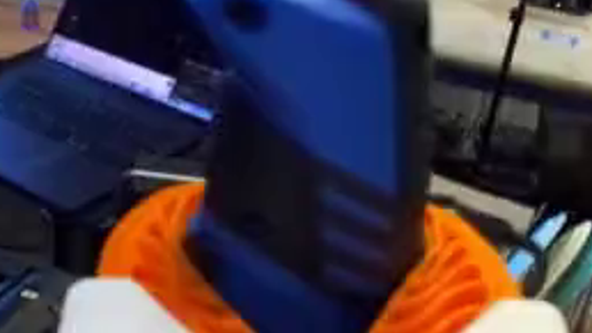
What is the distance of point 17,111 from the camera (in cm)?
103.2

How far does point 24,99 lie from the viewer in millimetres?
1056

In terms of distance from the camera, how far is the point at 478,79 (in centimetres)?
211.8

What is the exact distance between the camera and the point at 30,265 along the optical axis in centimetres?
40.0

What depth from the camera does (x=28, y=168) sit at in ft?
3.03

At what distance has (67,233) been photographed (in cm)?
87.7

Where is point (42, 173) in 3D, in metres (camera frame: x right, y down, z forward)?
(-0.277, 0.008, 0.921)

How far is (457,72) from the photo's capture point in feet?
6.94

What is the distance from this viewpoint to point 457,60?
2107mm

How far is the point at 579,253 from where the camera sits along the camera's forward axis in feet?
2.50
